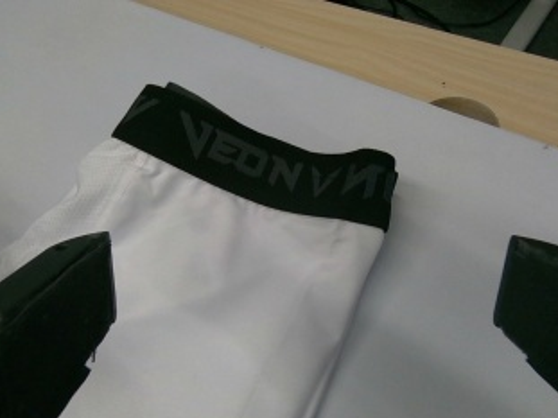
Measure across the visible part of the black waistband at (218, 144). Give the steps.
Physical size: about 14.6 cm
Edge pixels: (125, 114), (390, 199)
Size in the image = sqrt((390 - 125)^2 + (199 - 114)^2) = 278 px
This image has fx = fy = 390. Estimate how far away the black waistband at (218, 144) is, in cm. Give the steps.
Depth = focal length * physical size / size in the image = 390 * 14.6 / 278 = 20.5 cm
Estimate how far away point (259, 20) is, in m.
0.356
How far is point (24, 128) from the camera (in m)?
0.293
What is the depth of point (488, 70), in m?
0.275
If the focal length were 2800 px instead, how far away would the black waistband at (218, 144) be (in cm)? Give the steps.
Depth = focal length * physical size / size in the image = 2800 * 14.6 / 278 = 147.1 cm
